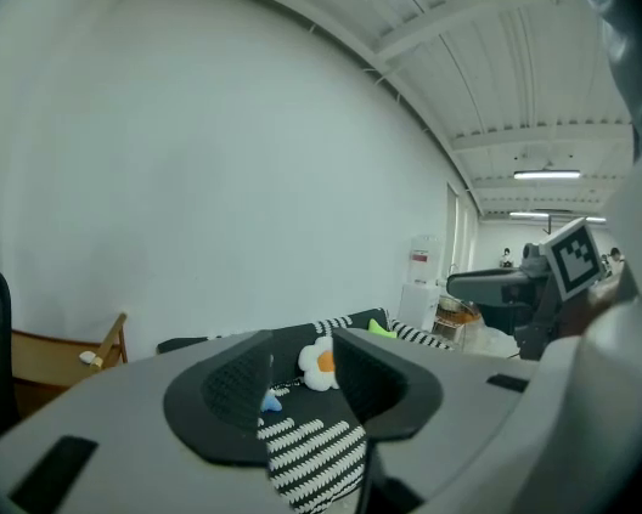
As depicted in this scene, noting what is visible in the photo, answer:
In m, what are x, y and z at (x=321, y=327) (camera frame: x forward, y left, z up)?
(1.066, -0.008, -0.422)

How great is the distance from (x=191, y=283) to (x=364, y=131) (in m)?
1.486

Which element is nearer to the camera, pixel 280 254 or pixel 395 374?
pixel 395 374

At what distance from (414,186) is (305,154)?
1354 millimetres

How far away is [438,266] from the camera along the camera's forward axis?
170.4 centimetres

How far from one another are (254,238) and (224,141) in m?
0.469

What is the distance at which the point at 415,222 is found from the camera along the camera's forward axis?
181.5 cm

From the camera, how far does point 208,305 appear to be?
70.4 centimetres

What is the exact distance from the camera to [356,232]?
4.073ft

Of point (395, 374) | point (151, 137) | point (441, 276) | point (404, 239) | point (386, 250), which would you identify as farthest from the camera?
point (441, 276)

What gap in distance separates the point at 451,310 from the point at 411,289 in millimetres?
580

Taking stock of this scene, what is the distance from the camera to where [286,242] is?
2.994 feet

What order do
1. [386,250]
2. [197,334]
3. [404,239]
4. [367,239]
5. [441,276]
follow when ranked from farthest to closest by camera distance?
[441,276], [404,239], [386,250], [367,239], [197,334]

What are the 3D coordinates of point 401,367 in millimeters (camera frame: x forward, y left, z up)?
(72, -36, -48)

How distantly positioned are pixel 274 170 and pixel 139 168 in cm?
59.7

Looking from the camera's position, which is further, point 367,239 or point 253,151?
point 367,239

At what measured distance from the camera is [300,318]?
3.362ft

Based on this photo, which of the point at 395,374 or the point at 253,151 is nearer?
the point at 395,374

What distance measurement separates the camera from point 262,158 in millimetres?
774

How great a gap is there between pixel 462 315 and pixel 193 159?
246.3 centimetres

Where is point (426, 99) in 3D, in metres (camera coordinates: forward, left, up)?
(1.508, -1.228, 1.728)

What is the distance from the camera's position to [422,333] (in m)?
1.282

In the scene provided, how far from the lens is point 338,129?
104.9 centimetres
